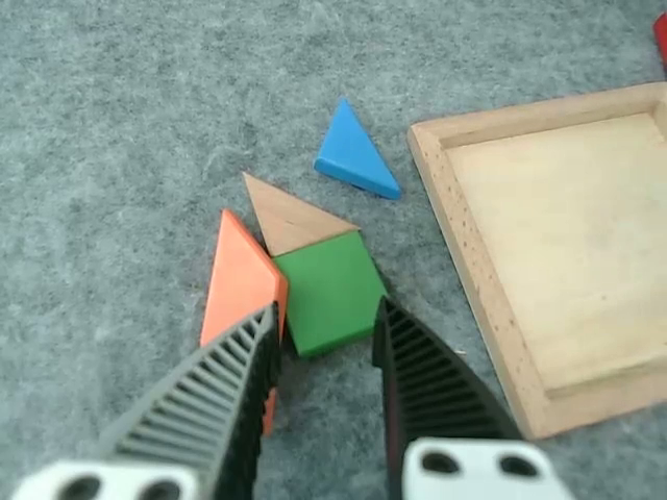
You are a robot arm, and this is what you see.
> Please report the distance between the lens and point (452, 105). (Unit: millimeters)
around 196 millimeters
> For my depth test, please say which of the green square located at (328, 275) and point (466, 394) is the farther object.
the green square located at (328, 275)
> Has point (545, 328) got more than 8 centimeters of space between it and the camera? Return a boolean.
true
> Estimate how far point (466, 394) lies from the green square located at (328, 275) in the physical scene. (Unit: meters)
around 0.068 meters
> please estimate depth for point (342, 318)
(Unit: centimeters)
around 15.3 centimeters
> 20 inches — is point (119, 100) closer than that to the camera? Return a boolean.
true
